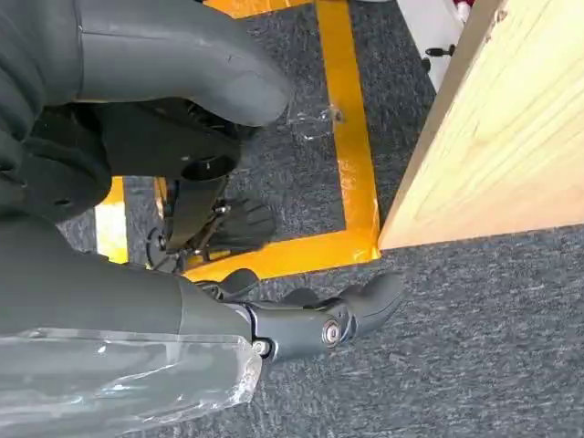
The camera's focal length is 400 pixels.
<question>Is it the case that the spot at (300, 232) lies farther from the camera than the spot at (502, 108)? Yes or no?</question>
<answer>Yes.</answer>
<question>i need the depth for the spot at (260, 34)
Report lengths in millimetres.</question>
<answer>786 mm.</answer>
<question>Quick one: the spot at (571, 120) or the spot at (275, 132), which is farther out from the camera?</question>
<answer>The spot at (275, 132).</answer>
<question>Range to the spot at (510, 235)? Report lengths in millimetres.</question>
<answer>655 mm.</answer>
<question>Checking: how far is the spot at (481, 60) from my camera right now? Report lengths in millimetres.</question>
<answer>132 mm.</answer>
